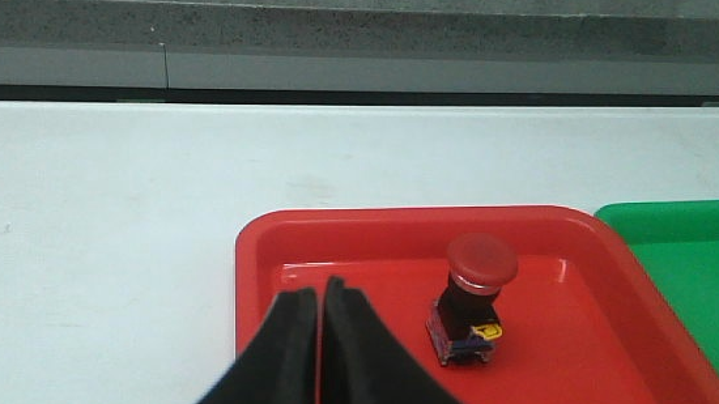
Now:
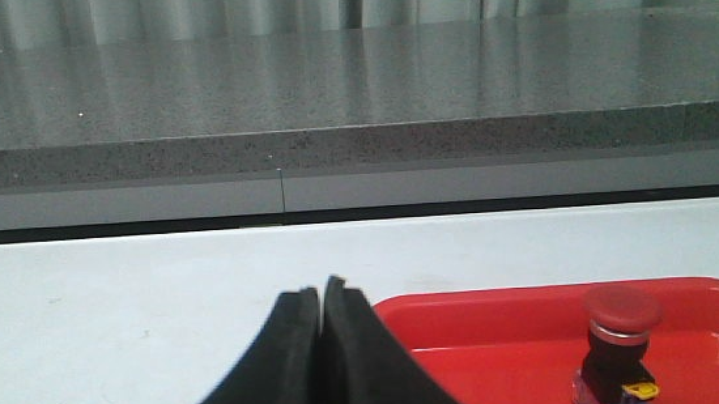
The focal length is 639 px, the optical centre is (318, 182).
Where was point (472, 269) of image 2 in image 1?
[354, 173]
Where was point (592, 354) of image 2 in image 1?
[449, 293]
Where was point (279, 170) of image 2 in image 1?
[161, 44]
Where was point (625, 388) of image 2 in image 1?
[473, 329]
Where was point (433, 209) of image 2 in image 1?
[324, 98]
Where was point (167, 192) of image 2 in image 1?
[32, 57]
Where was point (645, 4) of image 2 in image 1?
out of view
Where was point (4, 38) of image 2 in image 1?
out of view
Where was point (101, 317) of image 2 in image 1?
out of view
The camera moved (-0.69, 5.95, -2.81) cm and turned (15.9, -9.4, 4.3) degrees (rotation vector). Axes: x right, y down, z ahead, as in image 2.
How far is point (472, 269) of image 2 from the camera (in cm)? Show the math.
Match in image 1: (354, 173)
Lens distortion: small
Without the rotation = (354, 173) rotated by (-15.9, 9.4, -4.3) degrees = (471, 350)
Parallax in y = 350 - 269 = 81 px
Pixels from centre = 350 - 182 = 168 px
Depth = (focal length × move down - pixels from centre × move ahead) / parallax = (639 × 5.95 - 168 × (-2.81)) / 81 = (3802.05 - (-472.08)) / 81 = 4274.13 / 81 = 52.8 cm
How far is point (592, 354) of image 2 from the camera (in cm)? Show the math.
Match in image 1: (449, 293)
Lens distortion: small
Without the rotation = (449, 293) rotated by (-15.9, 9.4, -4.3) degrees = (599, 486)
Parallax in y = 486 - 354 = 132 px
Pixels from centre = 486 - 182 = 304 px
Depth = (focal length × move down - pixels from centre × move ahead) / parallax = (639 × 5.95 - 304 × (-2.81)) / 132 = (3802.05 - (-854.24)) / 132 = 4656.29 / 132 = 35.3 cm
